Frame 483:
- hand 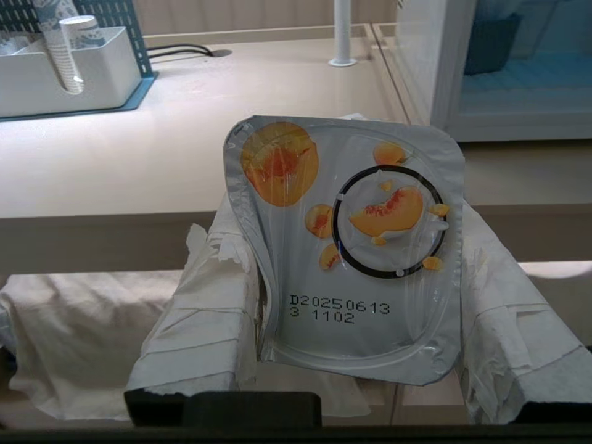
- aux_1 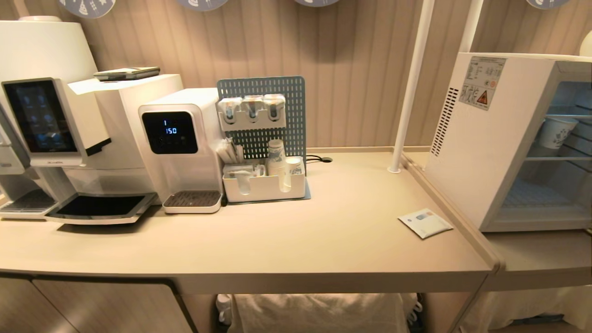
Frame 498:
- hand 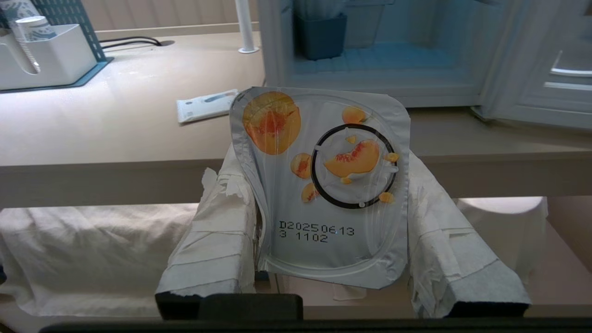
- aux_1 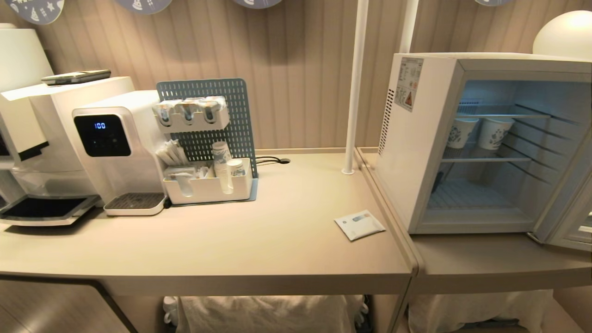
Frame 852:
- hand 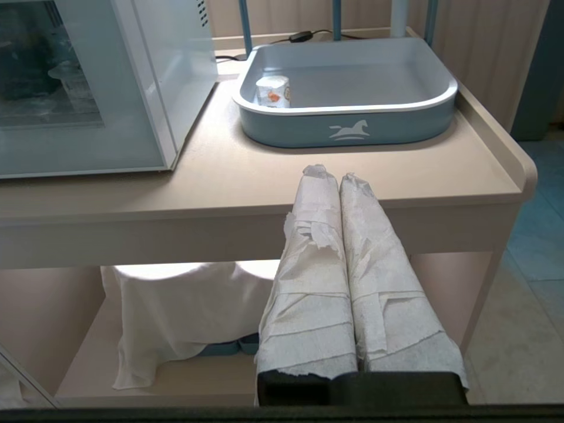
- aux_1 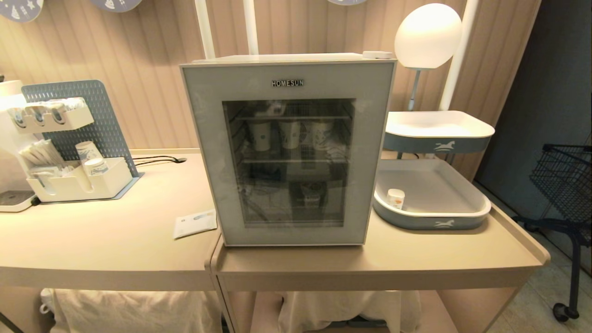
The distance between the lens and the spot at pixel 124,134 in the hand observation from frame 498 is 52.2 centimetres.
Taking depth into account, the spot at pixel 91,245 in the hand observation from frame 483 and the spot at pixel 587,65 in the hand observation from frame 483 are 73.2 centimetres apart.
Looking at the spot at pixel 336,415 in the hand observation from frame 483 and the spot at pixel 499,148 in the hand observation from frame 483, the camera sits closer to the spot at pixel 499,148 in the hand observation from frame 483.
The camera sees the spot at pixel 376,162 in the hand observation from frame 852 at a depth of 51.5 centimetres.
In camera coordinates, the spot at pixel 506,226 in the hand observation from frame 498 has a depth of 67.8 centimetres.
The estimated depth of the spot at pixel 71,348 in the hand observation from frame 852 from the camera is 88.7 centimetres.
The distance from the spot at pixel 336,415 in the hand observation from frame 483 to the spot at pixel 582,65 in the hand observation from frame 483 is 72.2 centimetres.
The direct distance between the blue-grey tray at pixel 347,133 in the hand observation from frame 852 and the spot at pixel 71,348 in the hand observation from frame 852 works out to 78.0 centimetres.
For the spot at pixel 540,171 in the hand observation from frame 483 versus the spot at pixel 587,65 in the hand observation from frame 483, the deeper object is the spot at pixel 587,65 in the hand observation from frame 483.
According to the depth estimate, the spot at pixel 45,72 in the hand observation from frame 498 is 68.2 centimetres from the camera.
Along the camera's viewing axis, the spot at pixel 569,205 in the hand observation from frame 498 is 86.6 centimetres out.
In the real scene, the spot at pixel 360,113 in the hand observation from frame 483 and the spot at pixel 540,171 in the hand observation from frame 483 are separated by 27.3 centimetres, point to point.
